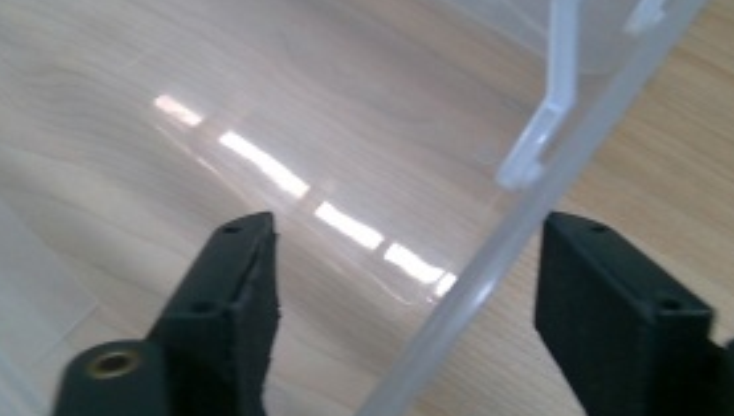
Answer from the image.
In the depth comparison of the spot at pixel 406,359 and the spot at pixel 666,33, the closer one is the spot at pixel 406,359.
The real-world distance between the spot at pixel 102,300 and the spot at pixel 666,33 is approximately 0.258 m.
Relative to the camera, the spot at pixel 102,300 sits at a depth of 0.186 m.
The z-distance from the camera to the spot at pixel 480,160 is 0.221 m.
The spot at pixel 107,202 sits 0.204 m from the camera.
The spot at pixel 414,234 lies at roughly 0.204 m from the camera.
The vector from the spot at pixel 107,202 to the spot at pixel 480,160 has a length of 0.138 m.
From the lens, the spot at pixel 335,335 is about 0.185 m away.
